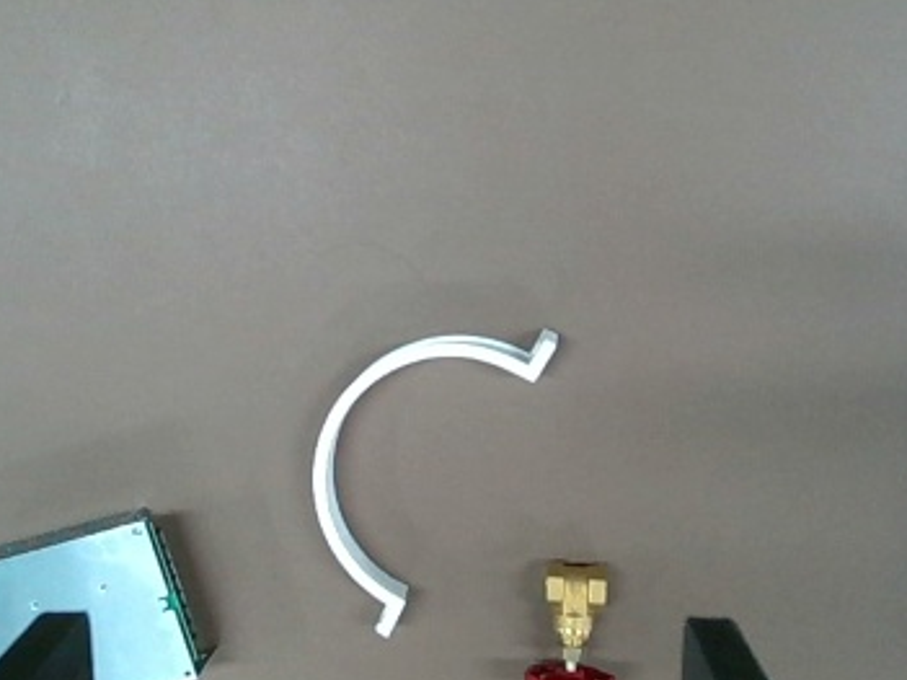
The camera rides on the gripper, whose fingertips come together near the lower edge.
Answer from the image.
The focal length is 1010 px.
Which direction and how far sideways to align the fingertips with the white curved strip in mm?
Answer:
left: 30
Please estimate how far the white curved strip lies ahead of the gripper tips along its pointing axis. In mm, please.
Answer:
398
